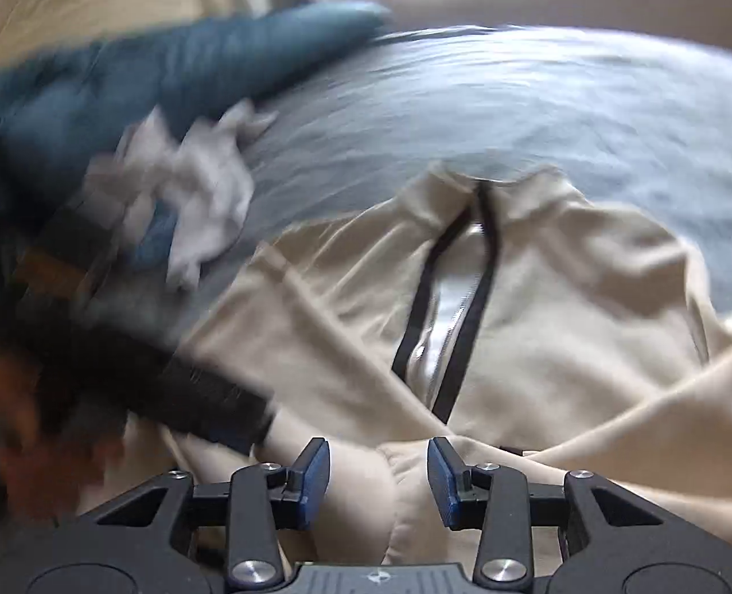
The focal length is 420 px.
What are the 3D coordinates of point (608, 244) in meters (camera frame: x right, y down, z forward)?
(0.204, -0.050, 0.324)

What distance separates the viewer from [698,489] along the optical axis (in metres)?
0.186

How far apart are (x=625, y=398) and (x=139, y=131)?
774mm

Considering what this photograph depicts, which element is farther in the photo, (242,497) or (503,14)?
(503,14)

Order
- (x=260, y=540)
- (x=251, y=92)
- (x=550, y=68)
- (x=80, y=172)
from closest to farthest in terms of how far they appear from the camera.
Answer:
1. (x=260, y=540)
2. (x=80, y=172)
3. (x=550, y=68)
4. (x=251, y=92)

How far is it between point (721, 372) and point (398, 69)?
92.4 centimetres

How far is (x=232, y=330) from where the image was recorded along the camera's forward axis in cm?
39.3

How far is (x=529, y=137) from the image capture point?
0.538 metres

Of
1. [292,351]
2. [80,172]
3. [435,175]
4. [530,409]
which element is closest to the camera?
[530,409]

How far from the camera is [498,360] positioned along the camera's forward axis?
0.976 ft

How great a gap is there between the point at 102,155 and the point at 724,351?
34.67 inches

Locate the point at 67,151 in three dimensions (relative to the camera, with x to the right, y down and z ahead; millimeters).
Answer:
(-524, -274, 598)

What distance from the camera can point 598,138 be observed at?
0.502m

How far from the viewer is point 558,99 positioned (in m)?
0.618

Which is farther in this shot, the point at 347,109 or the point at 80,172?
the point at 347,109

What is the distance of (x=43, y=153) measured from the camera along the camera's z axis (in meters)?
0.575

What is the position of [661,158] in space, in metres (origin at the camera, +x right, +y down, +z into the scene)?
(0.376, -0.192, 0.442)

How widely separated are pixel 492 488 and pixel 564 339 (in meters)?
0.241

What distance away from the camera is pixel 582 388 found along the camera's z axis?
0.848ft

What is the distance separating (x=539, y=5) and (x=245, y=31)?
1316 mm

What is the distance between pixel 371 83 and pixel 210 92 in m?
0.351

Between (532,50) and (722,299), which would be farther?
(532,50)

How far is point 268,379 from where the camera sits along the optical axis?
344 millimetres
